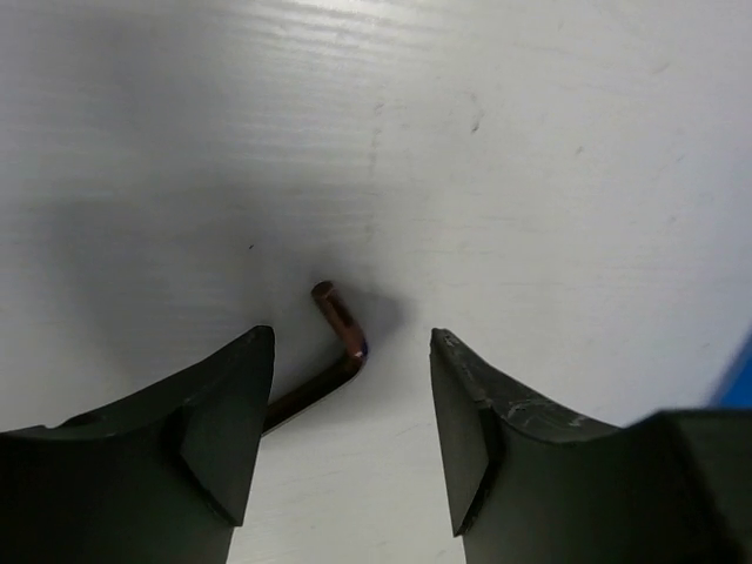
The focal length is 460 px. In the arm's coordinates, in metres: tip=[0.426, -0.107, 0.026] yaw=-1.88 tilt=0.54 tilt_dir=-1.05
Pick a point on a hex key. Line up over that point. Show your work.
Hex key: at (343, 370)
Going straight down, the gripper lands at: (344, 328)
Gap right in the picture ≈ 0.000 m
Gap up in the picture ≈ -0.020 m
Picture right, in the arm's axes = (cos(yaw), sin(yaw)) = (cos(-1.88), sin(-1.88)) = (-0.304, -0.953)
Picture up, in the arm's axes = (-sin(yaw), cos(yaw)) = (0.953, -0.304)
Move = gap right * picture right + gap up * picture up = 0.000 * (-0.304, -0.953) + (-0.020) * (0.953, -0.304) = (-0.019, 0.006) m
Goal = tip + move = (0.426, -0.107) + (-0.019, 0.006) = (0.407, -0.101) m
Length of the move = sqrt((-0.019)^2 + 0.006^2) = 0.01992 m
Lined up before the move (within 0.02 m)? 0.01992 < 0.02, so yes
